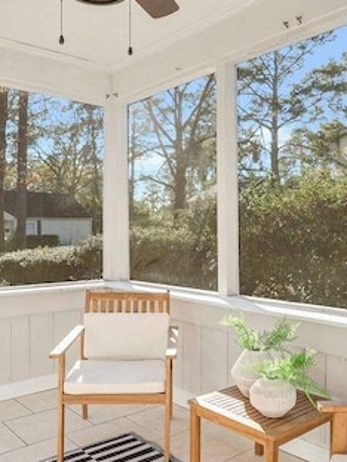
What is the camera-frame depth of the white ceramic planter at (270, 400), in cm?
216.2
